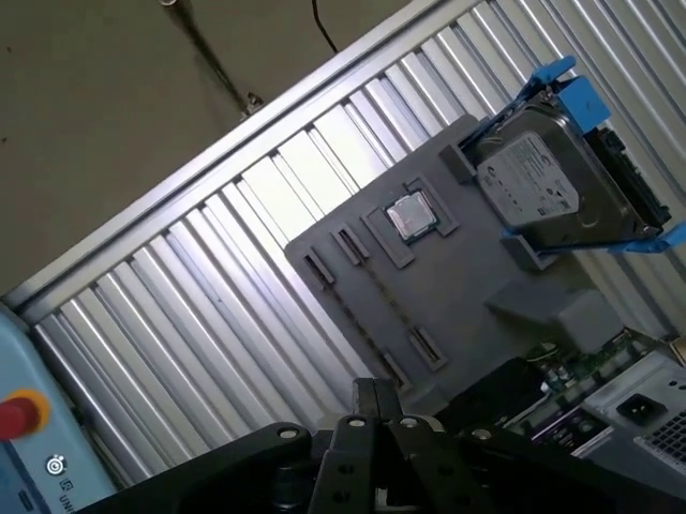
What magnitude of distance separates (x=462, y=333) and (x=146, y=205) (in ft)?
0.985

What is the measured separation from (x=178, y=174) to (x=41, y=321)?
0.181 meters

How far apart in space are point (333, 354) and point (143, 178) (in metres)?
0.962

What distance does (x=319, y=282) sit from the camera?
1.141 ft

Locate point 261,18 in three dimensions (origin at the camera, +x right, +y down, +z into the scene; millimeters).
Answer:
(-220, -645, 1116)

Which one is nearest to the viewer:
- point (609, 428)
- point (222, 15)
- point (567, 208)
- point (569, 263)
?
point (567, 208)

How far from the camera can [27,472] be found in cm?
33.6

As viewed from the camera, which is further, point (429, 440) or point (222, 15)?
point (222, 15)

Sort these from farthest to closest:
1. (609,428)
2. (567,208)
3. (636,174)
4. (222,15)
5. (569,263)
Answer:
1. (222,15)
2. (569,263)
3. (609,428)
4. (567,208)
5. (636,174)

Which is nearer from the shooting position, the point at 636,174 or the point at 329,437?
the point at 329,437

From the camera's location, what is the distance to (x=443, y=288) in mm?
370

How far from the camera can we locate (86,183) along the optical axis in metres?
1.122

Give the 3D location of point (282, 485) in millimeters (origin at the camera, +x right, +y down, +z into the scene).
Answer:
(-15, 54, 101)

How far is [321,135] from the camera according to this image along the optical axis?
37.6 centimetres

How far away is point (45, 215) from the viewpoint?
1123 mm

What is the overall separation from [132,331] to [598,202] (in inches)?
14.70

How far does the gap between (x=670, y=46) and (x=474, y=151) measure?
0.223m

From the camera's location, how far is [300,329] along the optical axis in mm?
376

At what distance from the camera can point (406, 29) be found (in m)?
0.376

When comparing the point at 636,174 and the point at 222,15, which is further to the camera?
the point at 222,15

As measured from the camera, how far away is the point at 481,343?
37.1cm

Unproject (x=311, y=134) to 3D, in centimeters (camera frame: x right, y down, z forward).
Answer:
(-2.9, -11.3, 37.6)

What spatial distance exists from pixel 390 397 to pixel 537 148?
19.3cm
